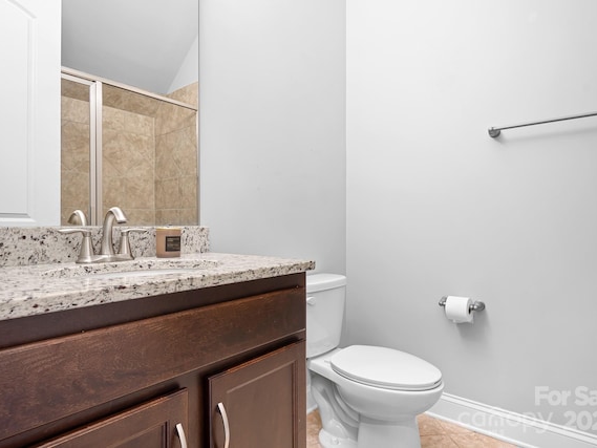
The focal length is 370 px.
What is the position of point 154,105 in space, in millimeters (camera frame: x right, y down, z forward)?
(-510, -422, 1341)

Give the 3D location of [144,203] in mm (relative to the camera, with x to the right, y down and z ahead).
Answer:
(-528, -72, 1293)

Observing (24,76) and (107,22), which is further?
(107,22)

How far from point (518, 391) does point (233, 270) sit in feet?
5.08

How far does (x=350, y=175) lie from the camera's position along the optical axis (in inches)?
88.8

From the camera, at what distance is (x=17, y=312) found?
54 centimetres

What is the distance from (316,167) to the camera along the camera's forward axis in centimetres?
203

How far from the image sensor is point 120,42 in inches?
50.4

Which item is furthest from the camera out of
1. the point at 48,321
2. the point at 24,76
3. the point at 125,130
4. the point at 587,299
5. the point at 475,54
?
the point at 475,54

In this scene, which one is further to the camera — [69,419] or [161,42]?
[161,42]

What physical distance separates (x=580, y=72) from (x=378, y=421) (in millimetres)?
1668

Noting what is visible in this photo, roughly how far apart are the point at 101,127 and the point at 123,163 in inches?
4.9

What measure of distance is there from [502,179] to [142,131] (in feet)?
5.11

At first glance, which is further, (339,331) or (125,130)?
(339,331)

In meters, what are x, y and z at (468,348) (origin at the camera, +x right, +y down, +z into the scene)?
(0.83, 0.61, 1.81)

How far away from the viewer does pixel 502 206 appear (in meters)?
1.72

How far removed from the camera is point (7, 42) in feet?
3.23

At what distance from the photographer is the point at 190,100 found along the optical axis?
144cm

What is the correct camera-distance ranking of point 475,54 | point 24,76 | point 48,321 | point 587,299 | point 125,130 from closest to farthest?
point 48,321 → point 24,76 → point 125,130 → point 587,299 → point 475,54

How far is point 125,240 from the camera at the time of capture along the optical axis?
1172 mm

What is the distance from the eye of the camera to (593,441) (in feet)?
4.90

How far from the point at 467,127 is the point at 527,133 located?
27 centimetres

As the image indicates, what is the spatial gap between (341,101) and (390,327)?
4.45 feet
